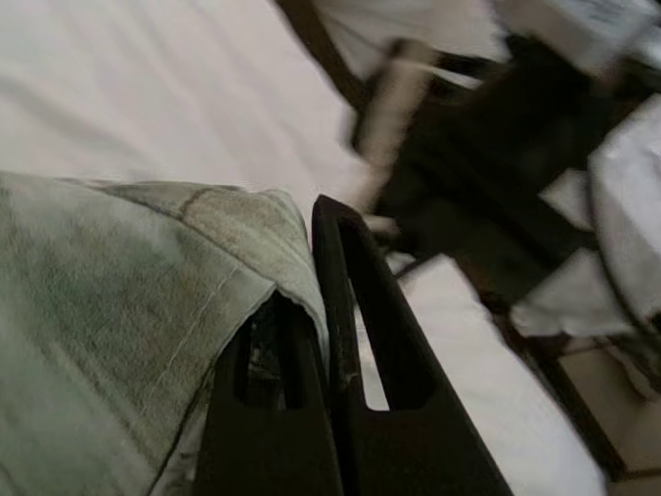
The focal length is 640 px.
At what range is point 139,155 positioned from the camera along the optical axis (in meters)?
0.45

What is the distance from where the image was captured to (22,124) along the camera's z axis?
40.2 centimetres

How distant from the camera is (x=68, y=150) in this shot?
414mm

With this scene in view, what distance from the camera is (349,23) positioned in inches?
42.98

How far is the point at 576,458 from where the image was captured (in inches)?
23.96

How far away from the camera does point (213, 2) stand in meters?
0.56

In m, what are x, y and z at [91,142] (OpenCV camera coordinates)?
(-0.167, -0.074, 0.427)

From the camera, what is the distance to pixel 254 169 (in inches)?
19.80

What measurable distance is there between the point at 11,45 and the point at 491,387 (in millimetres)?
467

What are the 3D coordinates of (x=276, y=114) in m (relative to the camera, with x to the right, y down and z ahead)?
(-0.048, -0.113, 0.544)

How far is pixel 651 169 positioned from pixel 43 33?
0.94m

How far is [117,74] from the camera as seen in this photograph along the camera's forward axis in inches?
18.25

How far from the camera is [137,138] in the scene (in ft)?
1.48

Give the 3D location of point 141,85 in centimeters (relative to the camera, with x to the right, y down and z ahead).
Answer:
(-14.5, -12.4, 47.3)

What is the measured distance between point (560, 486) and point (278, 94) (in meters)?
0.41
